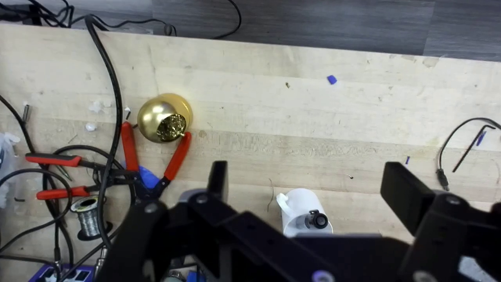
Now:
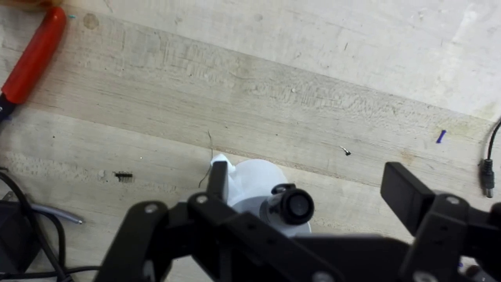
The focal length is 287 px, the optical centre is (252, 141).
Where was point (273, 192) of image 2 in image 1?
[310, 213]
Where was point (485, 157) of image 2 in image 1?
[439, 167]
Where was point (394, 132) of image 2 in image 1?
[377, 162]
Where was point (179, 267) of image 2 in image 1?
hidden
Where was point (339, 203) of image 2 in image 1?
[352, 206]
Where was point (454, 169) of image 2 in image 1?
[420, 177]
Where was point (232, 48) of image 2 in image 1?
[276, 133]
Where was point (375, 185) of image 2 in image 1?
[373, 192]
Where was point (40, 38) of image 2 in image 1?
[182, 148]
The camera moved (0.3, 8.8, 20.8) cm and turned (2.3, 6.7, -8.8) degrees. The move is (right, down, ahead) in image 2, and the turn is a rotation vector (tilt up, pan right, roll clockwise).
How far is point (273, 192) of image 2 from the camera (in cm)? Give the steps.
Match in image 1: (310, 213)
Lens distortion: small
With the camera's turn undone = (310, 213) rotated by (-2.3, -6.7, 8.8) degrees = (264, 230)
Parallax in y = 230 - 192 = 38 px
Pixels from centre = 230 - 141 = 89 px
Depth = (focal length * move down - pixels from centre * move ahead) / parallax = (287 * 8.8 - 89 * 20.8) / 38 = (2525.6 - 1851.2) / 38 = 674.4 / 38 = 17.7 cm
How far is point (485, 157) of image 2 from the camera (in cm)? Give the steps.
Match in image 1: (439, 167)
Lens distortion: small
With the camera's turn undone = (439, 167) rotated by (-2.3, -6.7, 8.8) degrees = (389, 201)
Parallax in x = 389 - 485 = -96 px
Pixels from centre = 389 - 252 = 137 px
Depth = (focal length * move right - pixels from centre * move ahead) / parallax = (287 * 0.3 - 137 * 20.8) / (-96) = (86.1 - 2849.6) / (-96) = -2763.5 / (-96) = 28.8 cm
